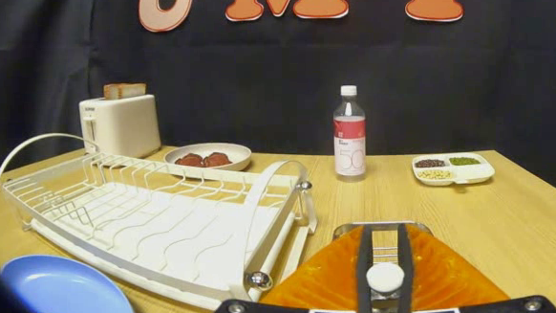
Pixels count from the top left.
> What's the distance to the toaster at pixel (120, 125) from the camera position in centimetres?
approximately 67.6 centimeters
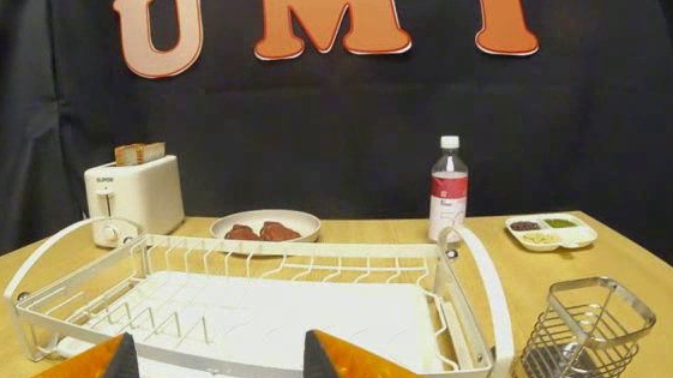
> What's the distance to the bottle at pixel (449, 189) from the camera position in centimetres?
approximately 60.2 centimeters
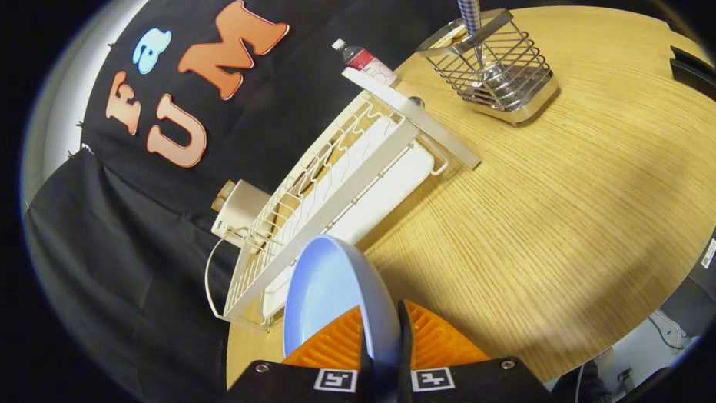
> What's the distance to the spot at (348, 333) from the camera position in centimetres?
approximately 10.9 centimeters
